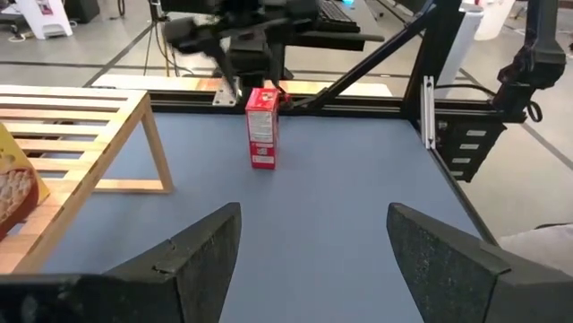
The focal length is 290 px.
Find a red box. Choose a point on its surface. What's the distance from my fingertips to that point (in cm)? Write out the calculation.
Where the fingertips would meet: at (315, 215), depth ~ 11.0 cm
Red box: at (261, 109), depth ~ 43.3 cm
Forward = object depth - fingertip depth = 43.3 - 11.0 = 32.3 cm
Right of the fingertips ~ -5.1 cm
Down from the fingertips ~ -10.1 cm
Straight-line distance = sqrt(forward**2 + right**2 + down**2) = sqrt(32.3**2 + (-5.1)**2 + (-10.1)**2) = 34.2 cm
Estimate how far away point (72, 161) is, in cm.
25.8
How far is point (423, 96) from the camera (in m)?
0.607
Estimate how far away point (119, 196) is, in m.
0.446
